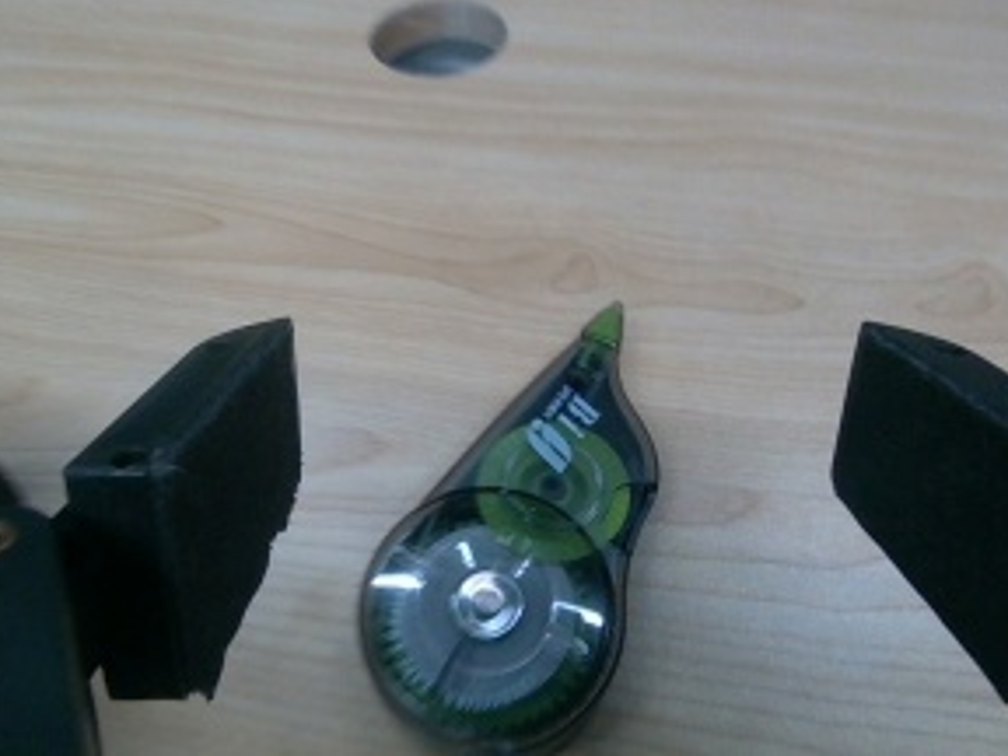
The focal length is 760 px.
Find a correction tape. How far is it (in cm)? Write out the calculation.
Position in the image: (495, 579)
Opposite edges: (406, 712), (652, 448)
Size in the image = √((652 − 406)² + (712 − 448)²) = 361 px
Actual size ≈ 6.9 cm
Distance from the camera = focal length × actual size / size in the image = 760 × 6.9 / 361 = 14.5 cm
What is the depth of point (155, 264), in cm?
21.4
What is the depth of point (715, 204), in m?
0.22
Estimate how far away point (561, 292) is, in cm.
20.2
